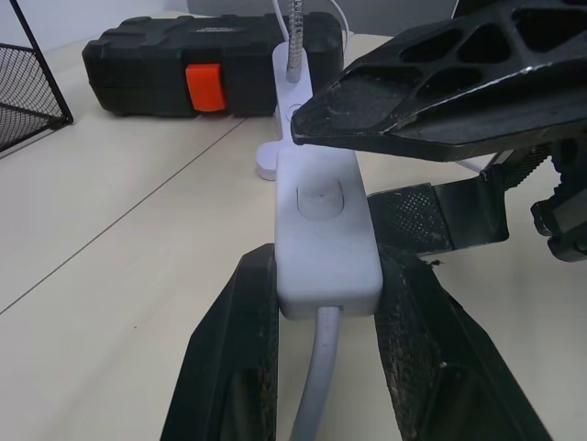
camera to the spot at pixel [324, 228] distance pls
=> The spot at pixel [324, 228] sits about 3.3 in away.
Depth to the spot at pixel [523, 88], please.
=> About 2.4 in from the camera.
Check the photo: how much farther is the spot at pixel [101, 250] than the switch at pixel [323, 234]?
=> 5.7 in more distance.
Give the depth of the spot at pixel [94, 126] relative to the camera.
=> Looks like 13.8 in.
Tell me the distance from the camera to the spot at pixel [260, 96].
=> Its depth is about 12.7 in.
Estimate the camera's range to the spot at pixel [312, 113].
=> 3.3 in from the camera.
